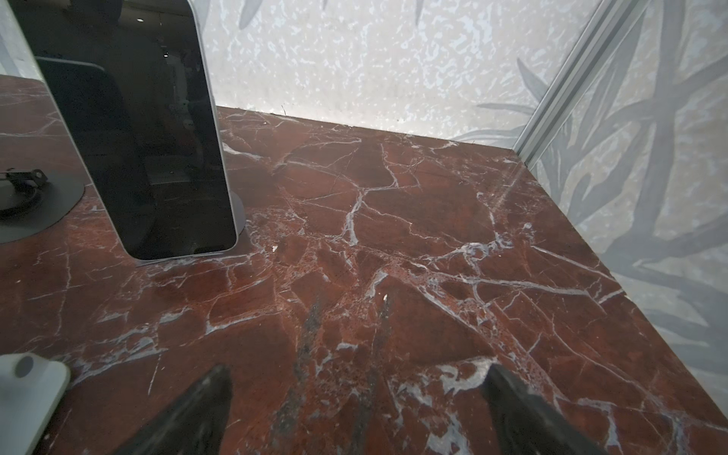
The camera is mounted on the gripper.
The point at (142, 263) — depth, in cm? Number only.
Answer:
19.6
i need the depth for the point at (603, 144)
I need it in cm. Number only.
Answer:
33.7
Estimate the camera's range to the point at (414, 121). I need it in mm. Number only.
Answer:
434
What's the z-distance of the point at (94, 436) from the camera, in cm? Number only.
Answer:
13.0
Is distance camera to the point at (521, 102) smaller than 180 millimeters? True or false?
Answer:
False
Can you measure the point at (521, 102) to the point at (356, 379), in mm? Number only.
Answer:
462
